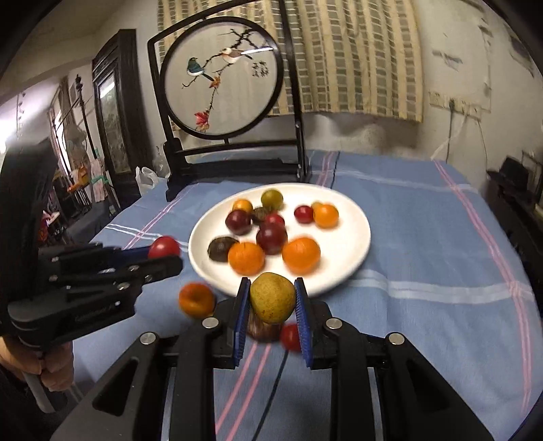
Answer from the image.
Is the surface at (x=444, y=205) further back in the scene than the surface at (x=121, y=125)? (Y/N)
N
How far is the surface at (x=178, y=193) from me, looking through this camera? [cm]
About 52.1 centimetres
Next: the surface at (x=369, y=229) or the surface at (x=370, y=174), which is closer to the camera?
The surface at (x=369, y=229)
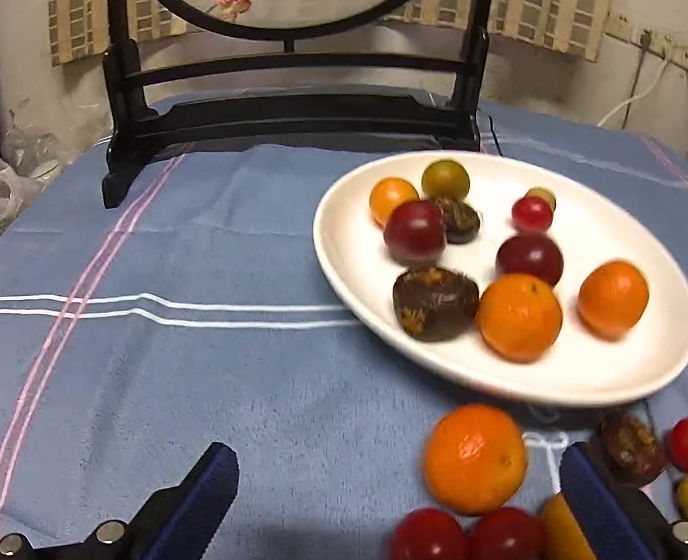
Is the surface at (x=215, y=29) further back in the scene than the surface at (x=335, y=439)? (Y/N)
Y
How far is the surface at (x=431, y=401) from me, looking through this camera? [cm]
About 18.2 centimetres
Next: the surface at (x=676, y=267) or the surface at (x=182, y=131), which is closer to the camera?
The surface at (x=676, y=267)
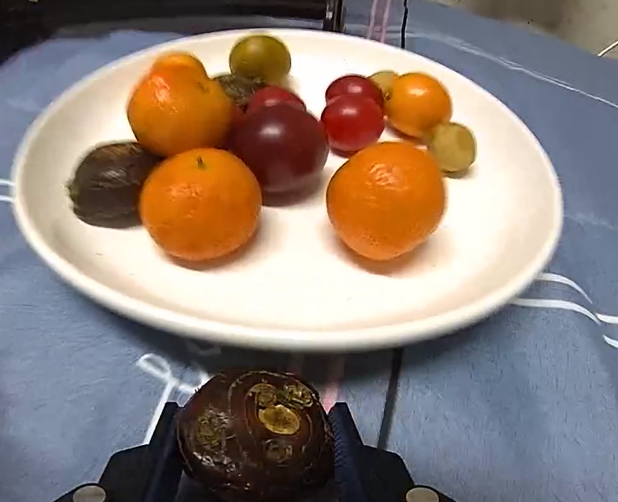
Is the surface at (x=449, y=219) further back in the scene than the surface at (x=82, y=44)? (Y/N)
N
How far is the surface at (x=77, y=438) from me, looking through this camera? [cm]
About 11.8 centimetres
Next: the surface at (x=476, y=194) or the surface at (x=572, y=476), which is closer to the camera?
The surface at (x=572, y=476)
